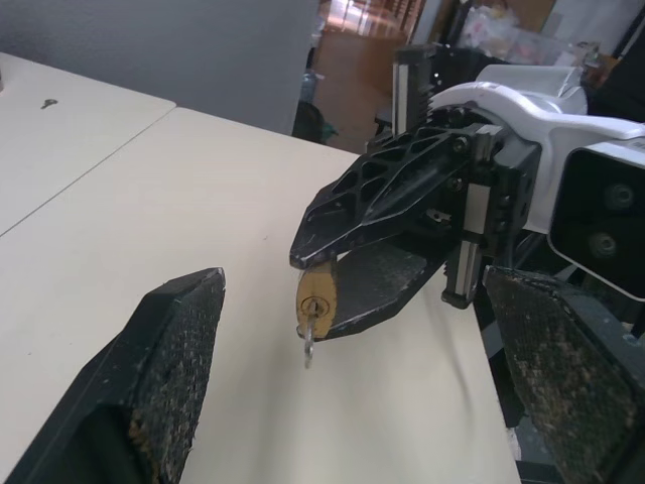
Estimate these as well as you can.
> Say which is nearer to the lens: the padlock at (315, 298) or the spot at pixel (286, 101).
padlock at (315, 298)
